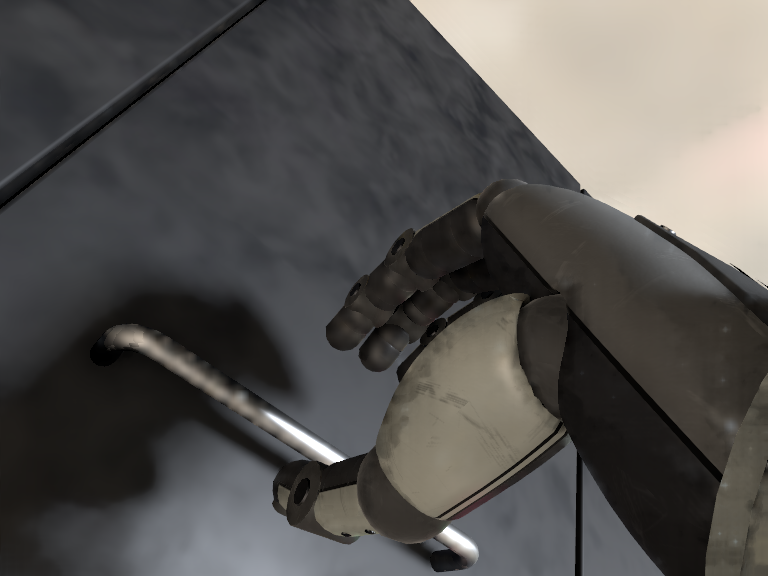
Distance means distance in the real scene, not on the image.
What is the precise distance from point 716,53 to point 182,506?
0.895 metres

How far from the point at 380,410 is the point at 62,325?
127mm

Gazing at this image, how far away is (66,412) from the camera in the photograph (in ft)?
0.519

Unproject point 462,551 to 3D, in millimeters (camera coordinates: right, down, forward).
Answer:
(29, 97, 198)

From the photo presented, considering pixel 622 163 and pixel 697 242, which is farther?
pixel 697 242

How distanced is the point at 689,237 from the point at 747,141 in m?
0.195

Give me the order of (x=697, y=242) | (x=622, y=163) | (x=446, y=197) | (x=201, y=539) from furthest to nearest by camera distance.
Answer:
(x=697, y=242) > (x=622, y=163) > (x=446, y=197) > (x=201, y=539)

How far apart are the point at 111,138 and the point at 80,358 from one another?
0.294 ft

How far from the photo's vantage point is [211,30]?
27.2cm

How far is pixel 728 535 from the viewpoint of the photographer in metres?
0.045

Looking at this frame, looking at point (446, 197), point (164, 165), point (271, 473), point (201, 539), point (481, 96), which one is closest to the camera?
point (201, 539)

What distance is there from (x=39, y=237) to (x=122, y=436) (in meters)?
0.070

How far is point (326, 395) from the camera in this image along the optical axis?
0.724ft

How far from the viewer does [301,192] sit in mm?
262

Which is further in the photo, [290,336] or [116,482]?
[290,336]

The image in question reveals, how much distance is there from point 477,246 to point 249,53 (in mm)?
214

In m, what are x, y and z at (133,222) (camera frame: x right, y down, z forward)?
(-0.092, -0.024, 0.198)

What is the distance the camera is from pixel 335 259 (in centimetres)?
25.8

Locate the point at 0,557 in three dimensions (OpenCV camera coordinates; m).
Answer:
(-0.096, 0.068, 0.135)

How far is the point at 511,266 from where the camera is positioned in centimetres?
9.2

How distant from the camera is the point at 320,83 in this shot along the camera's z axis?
311mm

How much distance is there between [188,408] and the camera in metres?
0.182

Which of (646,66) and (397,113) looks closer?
(397,113)
